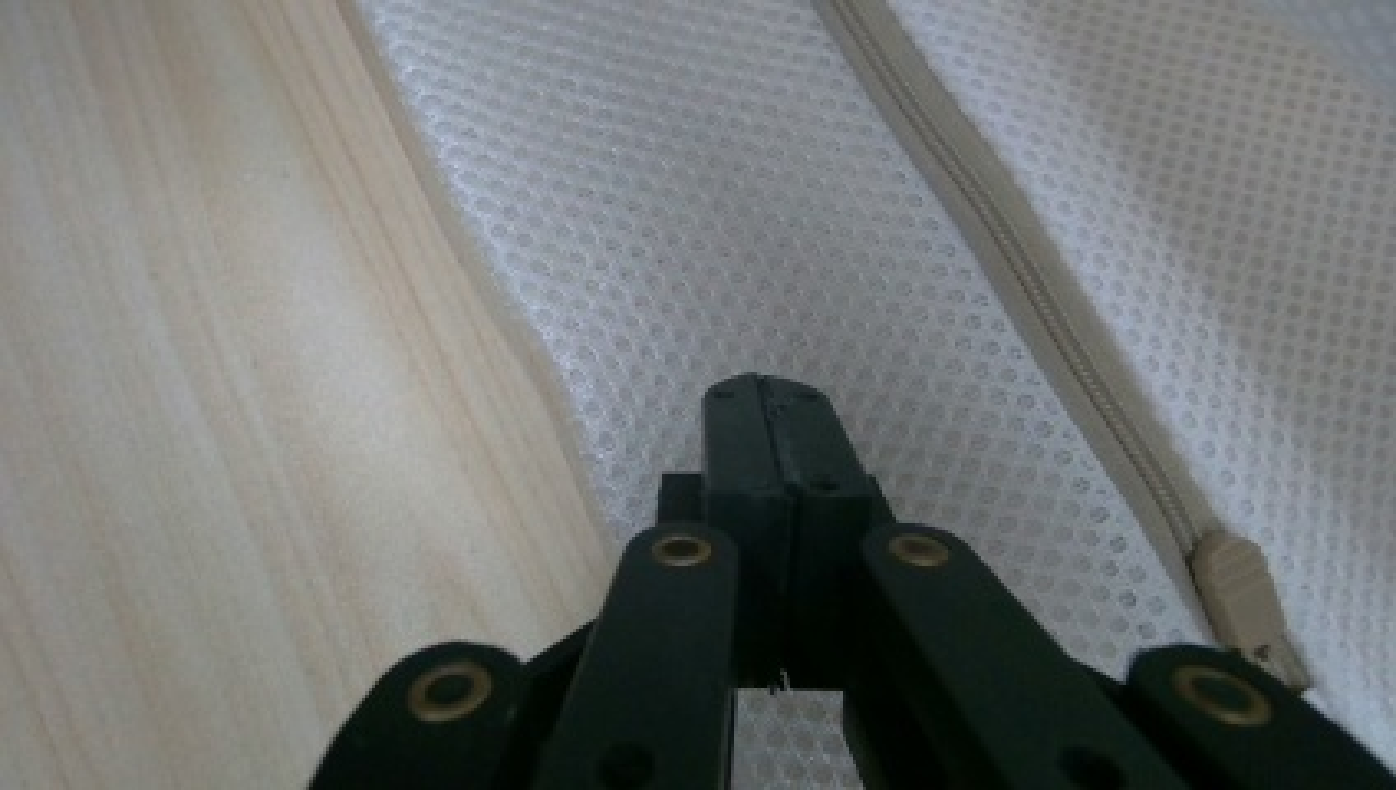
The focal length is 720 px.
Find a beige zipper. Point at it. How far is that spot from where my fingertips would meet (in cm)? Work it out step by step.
Where the fingertips would meet: pixel (753, 436), depth: about 11.2 cm
Beige zipper: pixel (1025, 278), depth: about 10.5 cm
Forward = object depth - fingertip depth = 10.5 - 11.2 = -0.7 cm
Right of the fingertips: about 3.9 cm
Down from the fingertips: about -2.4 cm
Distance = sqrt(forward^2 + right^2 + down^2) = sqrt((-0.7)^2 + 3.9^2 + (-2.4)^2) = 4.6 cm
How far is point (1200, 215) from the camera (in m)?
0.117
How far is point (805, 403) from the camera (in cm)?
8.8
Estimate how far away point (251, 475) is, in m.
0.107
